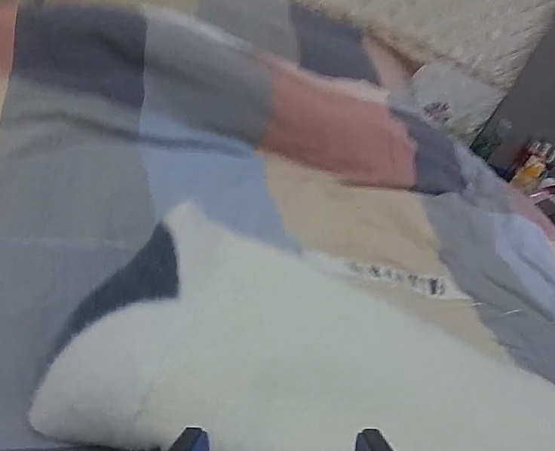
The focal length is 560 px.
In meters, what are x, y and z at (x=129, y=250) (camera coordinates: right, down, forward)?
(-0.134, 0.020, 0.505)

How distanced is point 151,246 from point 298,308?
11.9cm

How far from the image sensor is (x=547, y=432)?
16.72 inches

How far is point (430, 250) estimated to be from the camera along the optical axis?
2.494ft

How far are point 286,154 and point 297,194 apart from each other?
7.4 cm

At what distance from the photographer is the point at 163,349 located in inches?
13.29

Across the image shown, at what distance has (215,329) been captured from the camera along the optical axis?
364mm

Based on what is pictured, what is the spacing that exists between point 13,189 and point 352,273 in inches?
14.91

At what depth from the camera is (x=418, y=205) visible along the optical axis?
81.0cm

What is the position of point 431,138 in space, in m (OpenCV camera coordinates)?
(0.256, -0.151, 0.925)

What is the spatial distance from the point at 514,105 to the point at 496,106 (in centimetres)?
7.7

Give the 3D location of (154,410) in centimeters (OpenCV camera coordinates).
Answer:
(-7.2, 10.7, 31.5)

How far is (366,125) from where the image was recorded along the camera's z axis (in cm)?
82.5

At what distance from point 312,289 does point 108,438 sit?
20.0 cm

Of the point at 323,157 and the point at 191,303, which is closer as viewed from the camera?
the point at 191,303

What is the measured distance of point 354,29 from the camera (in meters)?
1.06

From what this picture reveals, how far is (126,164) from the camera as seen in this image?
61.0 cm

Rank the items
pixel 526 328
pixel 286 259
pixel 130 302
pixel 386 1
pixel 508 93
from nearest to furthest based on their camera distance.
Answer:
pixel 130 302 < pixel 286 259 < pixel 526 328 < pixel 386 1 < pixel 508 93

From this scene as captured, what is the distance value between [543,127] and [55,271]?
4.536 ft

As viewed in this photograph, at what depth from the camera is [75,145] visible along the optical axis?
1.951ft

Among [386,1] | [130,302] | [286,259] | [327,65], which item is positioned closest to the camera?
[130,302]

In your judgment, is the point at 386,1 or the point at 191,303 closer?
the point at 191,303
